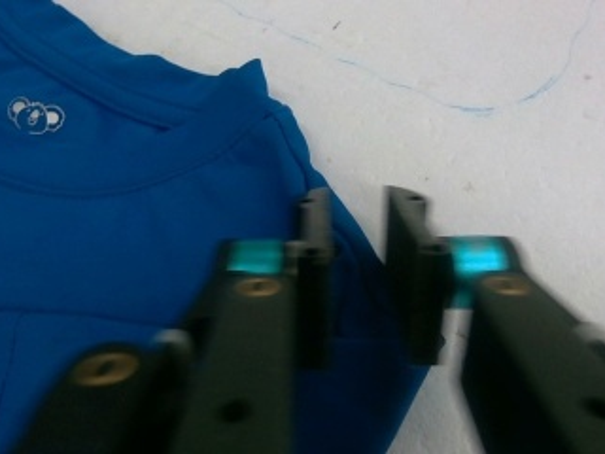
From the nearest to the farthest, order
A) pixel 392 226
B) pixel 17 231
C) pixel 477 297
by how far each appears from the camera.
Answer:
pixel 477 297 → pixel 392 226 → pixel 17 231

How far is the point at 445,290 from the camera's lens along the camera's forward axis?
7.6 cm

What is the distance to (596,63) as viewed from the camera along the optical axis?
135 millimetres

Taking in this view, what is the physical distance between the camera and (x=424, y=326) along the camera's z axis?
0.259ft

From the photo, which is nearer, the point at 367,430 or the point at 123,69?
the point at 367,430

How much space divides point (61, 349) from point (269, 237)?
0.059m

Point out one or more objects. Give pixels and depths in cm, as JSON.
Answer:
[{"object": "shirt", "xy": [106, 216], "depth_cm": 11.7}]

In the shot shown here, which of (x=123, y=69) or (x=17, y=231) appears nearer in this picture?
(x=17, y=231)

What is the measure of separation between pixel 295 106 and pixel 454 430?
10.2cm

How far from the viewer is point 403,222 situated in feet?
0.277

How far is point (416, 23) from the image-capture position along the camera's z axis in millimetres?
146

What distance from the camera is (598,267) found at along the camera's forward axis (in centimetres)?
10.8

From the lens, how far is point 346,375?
89 mm

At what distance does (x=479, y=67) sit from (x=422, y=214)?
80 mm

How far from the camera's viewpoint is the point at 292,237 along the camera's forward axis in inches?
3.92

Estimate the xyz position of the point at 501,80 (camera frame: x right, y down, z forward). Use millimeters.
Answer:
(67, -49, 134)

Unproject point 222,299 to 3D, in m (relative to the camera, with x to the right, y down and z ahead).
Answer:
(-0.013, 0.012, 0.067)

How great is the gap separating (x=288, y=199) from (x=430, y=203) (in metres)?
0.043
